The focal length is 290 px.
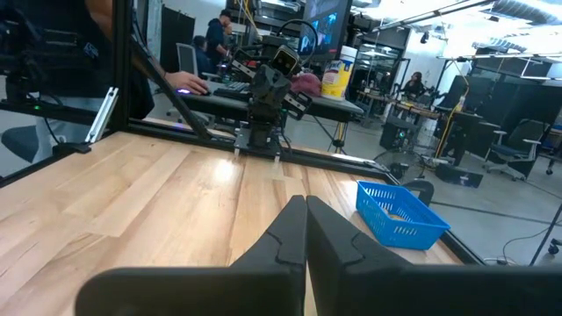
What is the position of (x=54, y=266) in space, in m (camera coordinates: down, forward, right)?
(0.113, 0.297, -0.236)

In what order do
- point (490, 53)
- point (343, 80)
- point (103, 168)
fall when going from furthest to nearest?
point (490, 53), point (343, 80), point (103, 168)

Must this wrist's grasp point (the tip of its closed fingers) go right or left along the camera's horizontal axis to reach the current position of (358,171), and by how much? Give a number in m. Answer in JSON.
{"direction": "right", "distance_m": 0.215}

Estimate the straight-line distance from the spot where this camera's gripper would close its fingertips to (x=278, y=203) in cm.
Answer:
43.8

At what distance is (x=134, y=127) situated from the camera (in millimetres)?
736

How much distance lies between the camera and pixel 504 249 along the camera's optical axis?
2457mm

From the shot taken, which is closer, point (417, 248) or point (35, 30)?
point (417, 248)

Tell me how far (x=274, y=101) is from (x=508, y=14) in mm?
5805

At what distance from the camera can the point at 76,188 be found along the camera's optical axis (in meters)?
0.442

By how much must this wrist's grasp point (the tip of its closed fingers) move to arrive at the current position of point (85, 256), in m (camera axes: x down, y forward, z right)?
(0.091, 0.209, -0.229)

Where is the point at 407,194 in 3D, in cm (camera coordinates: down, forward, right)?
(7.1, 58.0, 26.3)

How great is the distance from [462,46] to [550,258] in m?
3.774

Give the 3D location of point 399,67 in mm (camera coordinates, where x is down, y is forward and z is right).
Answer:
(-1684, 5154, 2194)

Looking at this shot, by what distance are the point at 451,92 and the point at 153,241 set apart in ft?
18.133

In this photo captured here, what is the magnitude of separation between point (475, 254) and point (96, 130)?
2.617ft

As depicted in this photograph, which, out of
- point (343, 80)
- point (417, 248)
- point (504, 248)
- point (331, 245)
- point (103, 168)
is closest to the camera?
point (331, 245)

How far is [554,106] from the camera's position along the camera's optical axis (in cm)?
473.1

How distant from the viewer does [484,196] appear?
12.575 feet

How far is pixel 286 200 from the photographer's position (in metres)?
0.556

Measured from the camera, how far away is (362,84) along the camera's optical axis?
540.4 cm

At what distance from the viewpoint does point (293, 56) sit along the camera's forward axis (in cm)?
58.9

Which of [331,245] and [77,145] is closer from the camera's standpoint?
[331,245]

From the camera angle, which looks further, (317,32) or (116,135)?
(317,32)

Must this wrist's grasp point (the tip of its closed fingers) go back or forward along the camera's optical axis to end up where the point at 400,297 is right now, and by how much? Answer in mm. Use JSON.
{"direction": "back", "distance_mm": 68}

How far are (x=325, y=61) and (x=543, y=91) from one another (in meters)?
5.638

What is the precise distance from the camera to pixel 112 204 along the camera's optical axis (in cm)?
42.1

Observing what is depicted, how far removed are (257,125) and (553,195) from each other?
6.000 metres
